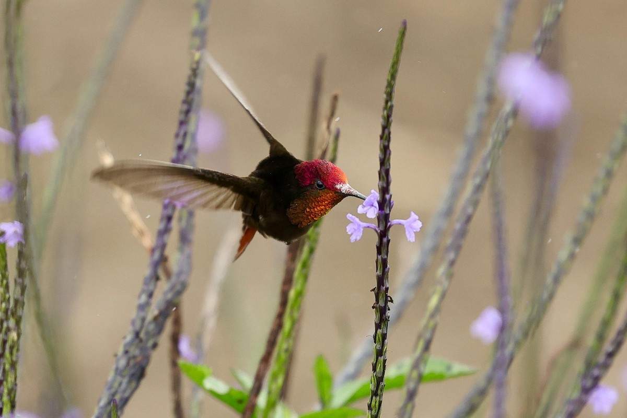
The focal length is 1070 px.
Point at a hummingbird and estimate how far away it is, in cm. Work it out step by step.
Pixel: (250, 195)
Endpoints: (97, 169), (364, 198)
Size in the image = √((364 − 97)² + (198 − 169)²) = 269 px
True size ≈ 7.0 cm
Depth = focal length × true size / size in the image = 1070 × 7.0 / 269 = 27.8 cm
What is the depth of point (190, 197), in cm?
28.1
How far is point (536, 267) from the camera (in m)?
0.338
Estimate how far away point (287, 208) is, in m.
0.279
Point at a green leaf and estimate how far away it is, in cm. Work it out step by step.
Pixel: (398, 379)
Endpoints: (333, 395), (474, 368)
Size in the image = √((474 − 333)² + (395 − 368)²) = 144 px
True size ≈ 4.6 cm
Depth = focal length × true size / size in the image = 1070 × 4.6 / 144 = 34.2 cm
